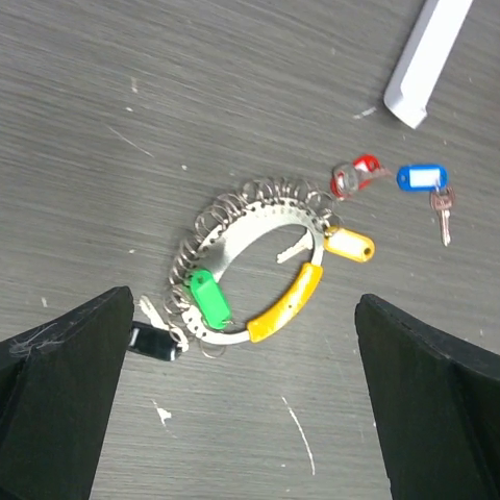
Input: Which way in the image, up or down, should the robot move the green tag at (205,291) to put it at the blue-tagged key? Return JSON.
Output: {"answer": "up"}
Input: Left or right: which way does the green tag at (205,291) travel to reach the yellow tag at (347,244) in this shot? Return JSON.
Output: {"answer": "right"}
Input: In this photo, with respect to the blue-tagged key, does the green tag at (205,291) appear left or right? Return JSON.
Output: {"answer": "left"}
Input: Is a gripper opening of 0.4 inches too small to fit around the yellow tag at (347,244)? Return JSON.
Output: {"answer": true}
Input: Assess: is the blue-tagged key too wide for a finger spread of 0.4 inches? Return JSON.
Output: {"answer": true}
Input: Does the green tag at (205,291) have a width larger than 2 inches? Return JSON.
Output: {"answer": false}
